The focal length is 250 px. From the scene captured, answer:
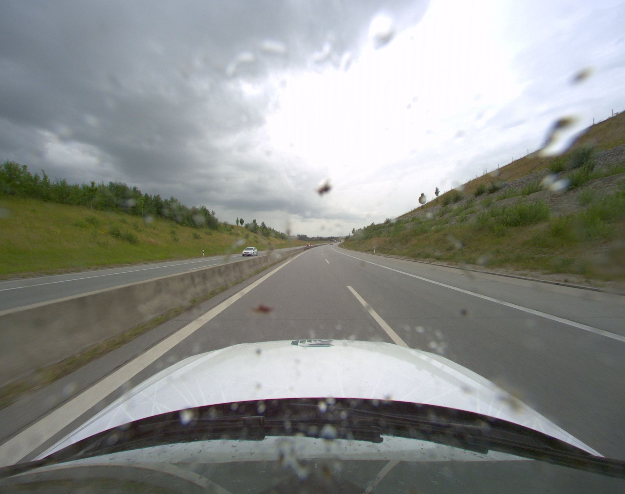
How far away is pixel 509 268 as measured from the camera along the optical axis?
13.0 m

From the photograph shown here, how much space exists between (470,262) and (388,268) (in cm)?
545

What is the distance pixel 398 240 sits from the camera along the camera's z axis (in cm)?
3931

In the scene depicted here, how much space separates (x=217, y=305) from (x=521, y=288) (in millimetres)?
9640

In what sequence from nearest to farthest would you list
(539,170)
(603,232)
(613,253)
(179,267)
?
1. (613,253)
2. (603,232)
3. (179,267)
4. (539,170)

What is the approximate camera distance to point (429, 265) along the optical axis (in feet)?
59.5

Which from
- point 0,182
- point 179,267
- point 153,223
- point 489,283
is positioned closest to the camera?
point 489,283

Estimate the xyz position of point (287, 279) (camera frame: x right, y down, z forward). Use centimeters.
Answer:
(-112, 142, 1139)

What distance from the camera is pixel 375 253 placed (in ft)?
127

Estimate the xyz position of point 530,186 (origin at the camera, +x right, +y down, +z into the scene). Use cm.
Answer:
(2385, -657, 2810)

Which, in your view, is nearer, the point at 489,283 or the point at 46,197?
the point at 489,283

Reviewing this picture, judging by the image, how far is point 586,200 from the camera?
56.5 feet

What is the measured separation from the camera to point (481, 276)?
38.9 ft

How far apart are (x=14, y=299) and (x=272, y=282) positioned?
7.03 metres

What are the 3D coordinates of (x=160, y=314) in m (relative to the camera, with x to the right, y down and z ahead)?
(-3.26, 1.44, 5.41)

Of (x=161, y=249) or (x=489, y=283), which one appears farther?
(x=161, y=249)

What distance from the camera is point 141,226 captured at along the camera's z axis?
3738 cm

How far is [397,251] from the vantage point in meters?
33.7

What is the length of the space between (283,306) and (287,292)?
70.7 inches

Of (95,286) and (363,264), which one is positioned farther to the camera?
(363,264)

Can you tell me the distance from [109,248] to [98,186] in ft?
84.1

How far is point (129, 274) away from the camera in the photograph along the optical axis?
16548 mm

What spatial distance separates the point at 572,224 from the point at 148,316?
749 inches
